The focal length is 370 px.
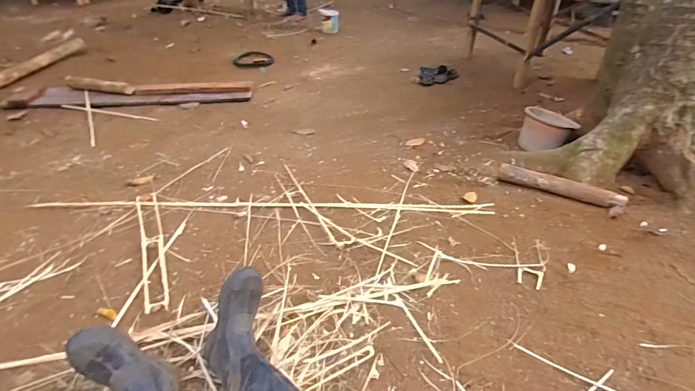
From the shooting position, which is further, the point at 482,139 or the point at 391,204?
the point at 482,139

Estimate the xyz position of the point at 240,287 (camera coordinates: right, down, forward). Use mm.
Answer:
(-248, 214, 866)

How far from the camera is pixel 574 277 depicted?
1.15 metres

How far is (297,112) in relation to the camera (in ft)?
7.36

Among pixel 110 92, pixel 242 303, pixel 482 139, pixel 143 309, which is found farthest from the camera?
pixel 110 92

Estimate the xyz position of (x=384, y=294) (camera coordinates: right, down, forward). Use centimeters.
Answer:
(10.9, 29.3, 110.0)

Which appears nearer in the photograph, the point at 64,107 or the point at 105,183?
the point at 105,183

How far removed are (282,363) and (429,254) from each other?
59.3 centimetres

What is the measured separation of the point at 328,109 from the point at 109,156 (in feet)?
3.92

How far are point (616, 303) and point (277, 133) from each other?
1.66 m

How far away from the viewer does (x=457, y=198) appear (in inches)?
62.00

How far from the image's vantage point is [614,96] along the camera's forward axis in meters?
1.69

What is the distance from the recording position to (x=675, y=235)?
52.07 inches

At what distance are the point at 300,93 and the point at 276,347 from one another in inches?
72.91

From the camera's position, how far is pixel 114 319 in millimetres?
1037

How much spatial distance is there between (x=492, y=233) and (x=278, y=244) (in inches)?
30.61

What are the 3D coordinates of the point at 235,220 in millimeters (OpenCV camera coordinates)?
(-426, 96, 1415)

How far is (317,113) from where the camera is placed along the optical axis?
7.331ft

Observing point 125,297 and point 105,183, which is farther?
point 105,183

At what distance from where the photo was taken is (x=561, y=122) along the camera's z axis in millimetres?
1906

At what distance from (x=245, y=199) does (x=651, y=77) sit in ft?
5.75

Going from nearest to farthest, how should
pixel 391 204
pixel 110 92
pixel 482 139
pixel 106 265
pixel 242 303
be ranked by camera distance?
1. pixel 242 303
2. pixel 106 265
3. pixel 391 204
4. pixel 482 139
5. pixel 110 92

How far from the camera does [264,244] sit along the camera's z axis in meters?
1.30
